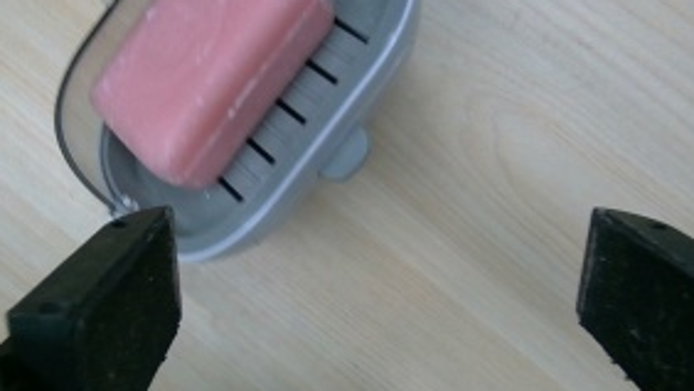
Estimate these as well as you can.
Tell me how far into the scene the grey slotted soap dish at (372, 1) sits, measured from the camera. Use cm.

around 18.2 centimeters

Depth to pixel (515, 301), please. Use cm.

around 21.9 centimeters

Identify the one closer to the camera: pixel (151, 320) or pixel (57, 72).

pixel (151, 320)

